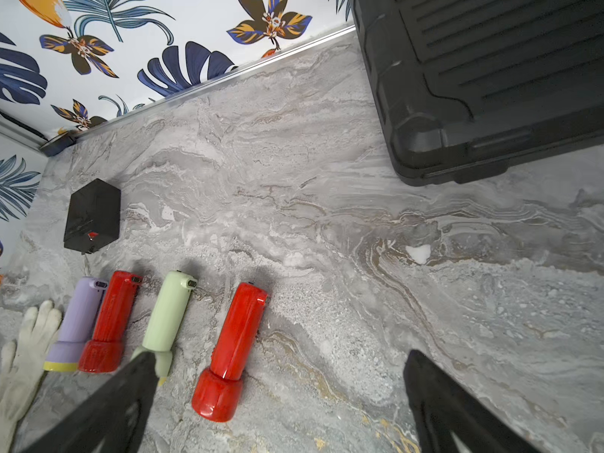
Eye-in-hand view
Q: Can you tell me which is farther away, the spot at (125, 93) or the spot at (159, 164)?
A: The spot at (125, 93)
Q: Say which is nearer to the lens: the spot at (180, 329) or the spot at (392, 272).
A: The spot at (392, 272)
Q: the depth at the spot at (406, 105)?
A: About 0.224 m
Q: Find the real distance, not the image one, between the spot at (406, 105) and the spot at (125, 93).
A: About 0.595 m
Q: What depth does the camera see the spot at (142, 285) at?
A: About 0.364 m
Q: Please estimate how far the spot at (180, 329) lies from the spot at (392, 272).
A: About 0.268 m
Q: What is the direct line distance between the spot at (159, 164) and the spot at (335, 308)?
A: About 0.387 m
